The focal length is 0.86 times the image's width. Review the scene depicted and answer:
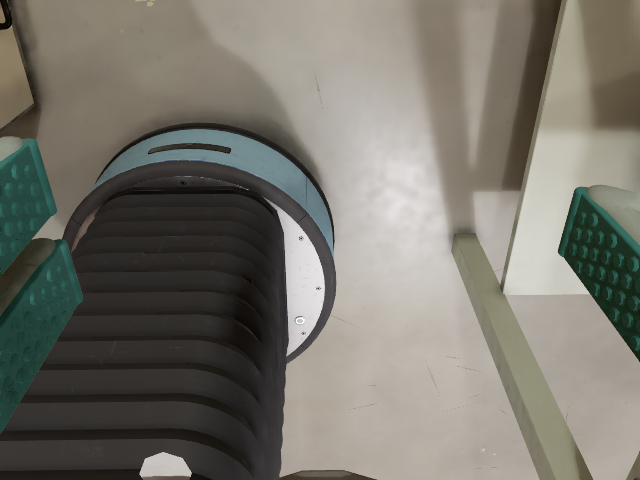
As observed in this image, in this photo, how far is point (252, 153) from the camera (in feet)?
3.177

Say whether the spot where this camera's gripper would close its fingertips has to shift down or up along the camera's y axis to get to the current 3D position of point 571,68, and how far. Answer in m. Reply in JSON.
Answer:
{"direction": "up", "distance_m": 0.252}

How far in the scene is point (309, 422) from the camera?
62.05 inches

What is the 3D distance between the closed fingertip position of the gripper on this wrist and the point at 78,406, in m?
0.476

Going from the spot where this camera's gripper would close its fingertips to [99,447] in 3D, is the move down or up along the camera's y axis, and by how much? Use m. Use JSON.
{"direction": "down", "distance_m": 0.186}

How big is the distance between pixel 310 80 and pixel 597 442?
1376 millimetres

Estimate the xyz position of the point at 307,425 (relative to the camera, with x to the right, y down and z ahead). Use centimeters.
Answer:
(-3.6, 53.3, 158.3)

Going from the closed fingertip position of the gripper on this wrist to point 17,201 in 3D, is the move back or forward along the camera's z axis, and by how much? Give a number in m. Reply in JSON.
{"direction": "back", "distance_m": 0.020}

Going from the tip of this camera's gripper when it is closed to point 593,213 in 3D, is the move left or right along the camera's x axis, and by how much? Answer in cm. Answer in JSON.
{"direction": "right", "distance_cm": 6.1}

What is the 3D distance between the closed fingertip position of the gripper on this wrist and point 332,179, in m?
1.037

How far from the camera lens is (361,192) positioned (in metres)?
1.180

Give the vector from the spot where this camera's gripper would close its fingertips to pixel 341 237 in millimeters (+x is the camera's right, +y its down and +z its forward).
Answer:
(50, -1, 1107)

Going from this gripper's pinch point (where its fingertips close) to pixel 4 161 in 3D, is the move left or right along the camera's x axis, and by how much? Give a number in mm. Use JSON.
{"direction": "left", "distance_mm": 62}

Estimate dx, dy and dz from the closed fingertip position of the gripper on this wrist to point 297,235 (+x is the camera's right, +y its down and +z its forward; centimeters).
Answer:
(-3.8, -0.3, 81.7)

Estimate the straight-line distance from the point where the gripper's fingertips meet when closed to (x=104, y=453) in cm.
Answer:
43.8

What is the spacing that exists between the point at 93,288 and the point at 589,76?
2.521ft

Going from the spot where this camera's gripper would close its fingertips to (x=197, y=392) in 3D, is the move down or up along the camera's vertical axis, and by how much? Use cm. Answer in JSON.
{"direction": "down", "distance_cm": 15.6}

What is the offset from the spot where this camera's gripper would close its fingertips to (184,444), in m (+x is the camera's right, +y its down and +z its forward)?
(-0.118, 0.185, 0.353)

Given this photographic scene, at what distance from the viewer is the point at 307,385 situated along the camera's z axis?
1495 millimetres

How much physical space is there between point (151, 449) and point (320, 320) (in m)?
0.592
